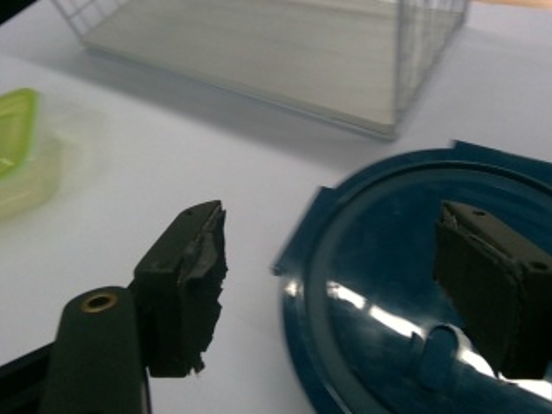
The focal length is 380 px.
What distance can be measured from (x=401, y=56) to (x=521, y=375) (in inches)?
8.39

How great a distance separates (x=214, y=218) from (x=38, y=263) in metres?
0.264

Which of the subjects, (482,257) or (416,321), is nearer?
(482,257)

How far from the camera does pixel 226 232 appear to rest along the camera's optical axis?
0.273 metres

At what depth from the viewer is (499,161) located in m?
0.176

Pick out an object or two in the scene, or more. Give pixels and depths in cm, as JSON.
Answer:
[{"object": "blue lid", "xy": [411, 261], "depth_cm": 16.7}]

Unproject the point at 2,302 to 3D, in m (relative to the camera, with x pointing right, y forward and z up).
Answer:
(-0.198, 0.283, -0.070)

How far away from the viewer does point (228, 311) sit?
0.787ft

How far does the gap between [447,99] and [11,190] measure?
38.6 cm

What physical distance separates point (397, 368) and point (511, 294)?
0.092 m

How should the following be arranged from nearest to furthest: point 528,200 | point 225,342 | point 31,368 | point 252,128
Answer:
1. point 31,368
2. point 528,200
3. point 225,342
4. point 252,128

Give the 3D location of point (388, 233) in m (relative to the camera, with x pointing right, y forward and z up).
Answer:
(0.054, 0.176, -0.013)

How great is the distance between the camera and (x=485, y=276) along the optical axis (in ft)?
0.246

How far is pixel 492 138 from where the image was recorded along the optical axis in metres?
0.265

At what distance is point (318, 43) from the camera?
0.349 meters

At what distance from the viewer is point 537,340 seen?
6.5cm

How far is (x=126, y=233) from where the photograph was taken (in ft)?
0.962

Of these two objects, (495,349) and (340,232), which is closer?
(495,349)
